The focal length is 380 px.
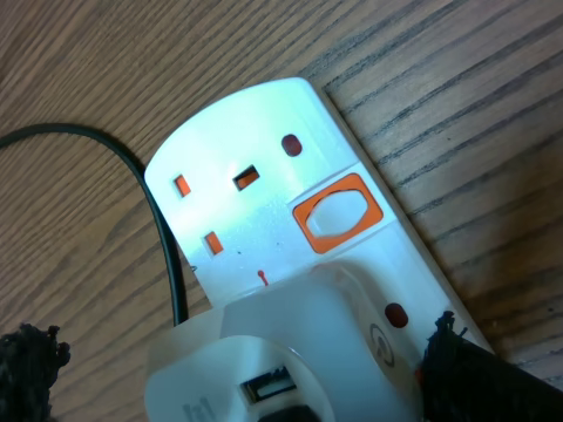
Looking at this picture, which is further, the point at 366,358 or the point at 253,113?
the point at 253,113

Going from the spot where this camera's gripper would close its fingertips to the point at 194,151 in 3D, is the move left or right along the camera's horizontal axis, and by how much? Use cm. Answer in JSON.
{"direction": "left", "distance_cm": 1.8}

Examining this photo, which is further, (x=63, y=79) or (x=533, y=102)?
(x=63, y=79)

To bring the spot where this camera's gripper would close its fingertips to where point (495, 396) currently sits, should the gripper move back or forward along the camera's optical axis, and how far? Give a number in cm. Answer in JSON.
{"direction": "back", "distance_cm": 2.0}

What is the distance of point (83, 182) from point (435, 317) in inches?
6.32

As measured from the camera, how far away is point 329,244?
108mm

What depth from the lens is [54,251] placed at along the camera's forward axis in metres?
0.19

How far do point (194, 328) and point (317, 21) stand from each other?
104 mm

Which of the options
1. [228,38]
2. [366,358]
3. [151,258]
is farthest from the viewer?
[151,258]

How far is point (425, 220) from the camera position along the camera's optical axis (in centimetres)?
12.2

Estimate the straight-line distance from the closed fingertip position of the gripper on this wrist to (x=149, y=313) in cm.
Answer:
9.1

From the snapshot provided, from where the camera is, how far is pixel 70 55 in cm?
17.2

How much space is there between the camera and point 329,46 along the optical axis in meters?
0.13

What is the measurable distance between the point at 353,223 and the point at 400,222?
0.01 meters

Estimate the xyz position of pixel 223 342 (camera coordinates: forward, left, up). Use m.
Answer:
(0.085, 0.013, -0.030)

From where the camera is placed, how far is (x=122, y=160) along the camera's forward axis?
0.16m

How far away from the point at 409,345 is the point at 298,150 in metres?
0.06

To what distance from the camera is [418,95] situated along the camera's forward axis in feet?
0.39

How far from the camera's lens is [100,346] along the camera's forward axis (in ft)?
0.61

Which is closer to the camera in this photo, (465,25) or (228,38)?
(465,25)

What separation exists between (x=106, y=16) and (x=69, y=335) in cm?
16.1

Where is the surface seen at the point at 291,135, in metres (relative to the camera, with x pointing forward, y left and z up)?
(0.110, -0.003, 0.022)

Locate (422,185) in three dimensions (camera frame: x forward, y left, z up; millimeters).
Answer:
(122, -43, 8)

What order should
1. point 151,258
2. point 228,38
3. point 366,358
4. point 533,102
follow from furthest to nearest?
point 151,258
point 228,38
point 533,102
point 366,358

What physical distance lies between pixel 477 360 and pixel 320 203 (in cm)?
5.2

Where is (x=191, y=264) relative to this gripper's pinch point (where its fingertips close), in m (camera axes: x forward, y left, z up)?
(0.032, 0.020, 0.016)

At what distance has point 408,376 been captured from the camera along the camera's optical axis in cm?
8.9
